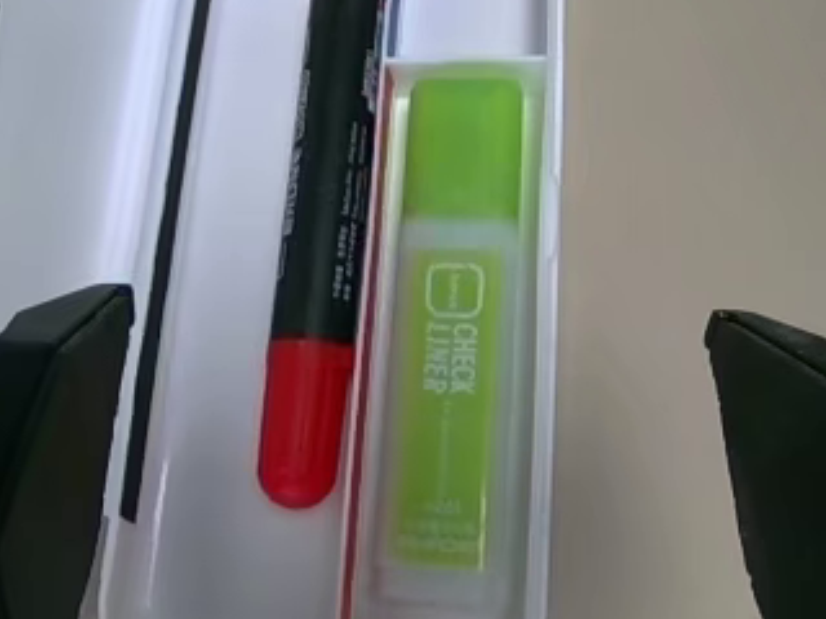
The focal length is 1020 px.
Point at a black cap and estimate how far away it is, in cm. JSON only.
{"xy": [313, 277], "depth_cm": 21.2}
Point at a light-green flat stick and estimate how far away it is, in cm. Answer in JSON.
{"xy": [455, 315], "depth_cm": 20.7}
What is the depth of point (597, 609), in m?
0.198
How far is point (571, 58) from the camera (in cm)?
23.7
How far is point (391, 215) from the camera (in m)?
0.224
